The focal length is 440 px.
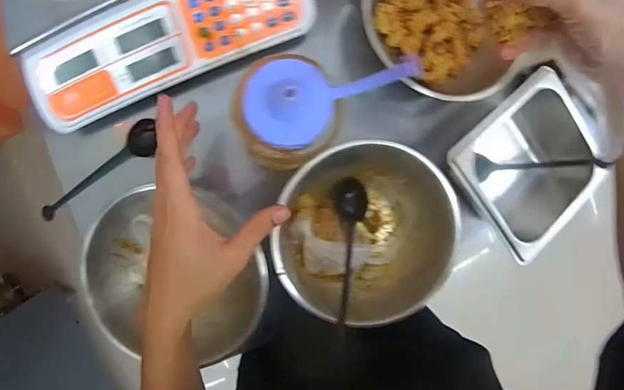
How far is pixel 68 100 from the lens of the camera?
1.369ft

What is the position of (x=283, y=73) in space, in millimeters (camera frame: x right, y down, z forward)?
(-20, -80, 285)

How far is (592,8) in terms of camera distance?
0.202m

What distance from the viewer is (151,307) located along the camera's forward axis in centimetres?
32.0

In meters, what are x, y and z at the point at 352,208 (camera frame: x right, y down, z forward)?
(0.045, 0.015, 0.498)

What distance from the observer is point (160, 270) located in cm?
31.5

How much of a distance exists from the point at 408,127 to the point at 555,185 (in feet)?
0.712

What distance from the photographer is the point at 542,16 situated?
25.6 cm

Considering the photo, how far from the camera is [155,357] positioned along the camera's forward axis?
0.322 m

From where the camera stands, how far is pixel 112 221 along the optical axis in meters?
0.445

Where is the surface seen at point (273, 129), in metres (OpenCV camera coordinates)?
(-0.026, -0.043, 0.286)

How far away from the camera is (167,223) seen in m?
0.308

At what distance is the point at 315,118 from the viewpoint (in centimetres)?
29.1
